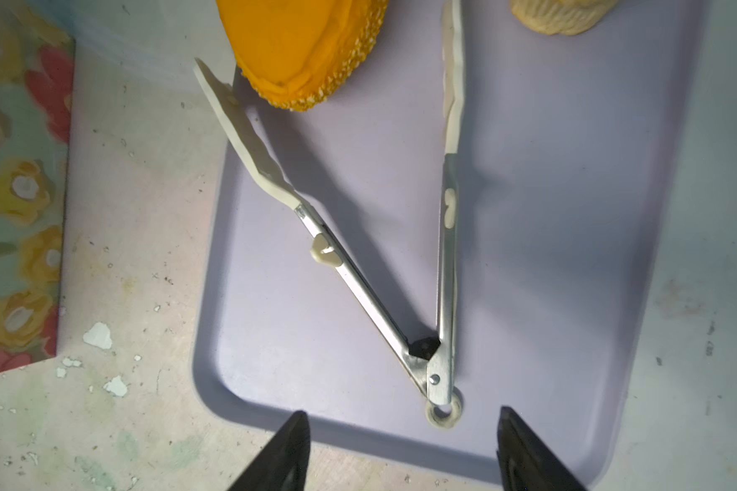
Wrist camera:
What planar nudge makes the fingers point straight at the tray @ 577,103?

right: 11.5 centimetres; up: 9.1 centimetres

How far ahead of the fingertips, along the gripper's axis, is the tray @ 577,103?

roughly 13.9 centimetres

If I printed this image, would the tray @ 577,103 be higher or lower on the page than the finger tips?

higher

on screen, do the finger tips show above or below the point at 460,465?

above

